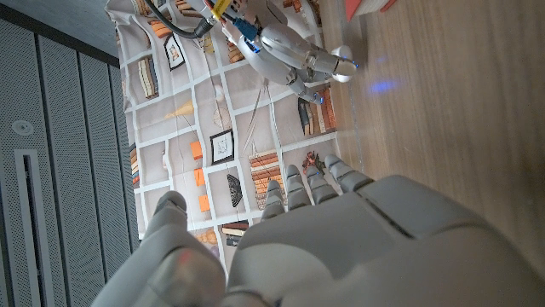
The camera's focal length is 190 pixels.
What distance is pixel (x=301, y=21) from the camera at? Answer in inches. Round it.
The camera is 25 inches from pixel (x=301, y=21).
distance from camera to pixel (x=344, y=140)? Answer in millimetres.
The camera is 498 millimetres from pixel (x=344, y=140).
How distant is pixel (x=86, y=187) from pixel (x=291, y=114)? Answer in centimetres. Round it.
I'd say 141 centimetres.
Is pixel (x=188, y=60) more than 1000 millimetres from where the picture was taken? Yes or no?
no
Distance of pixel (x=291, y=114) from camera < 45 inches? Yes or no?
yes
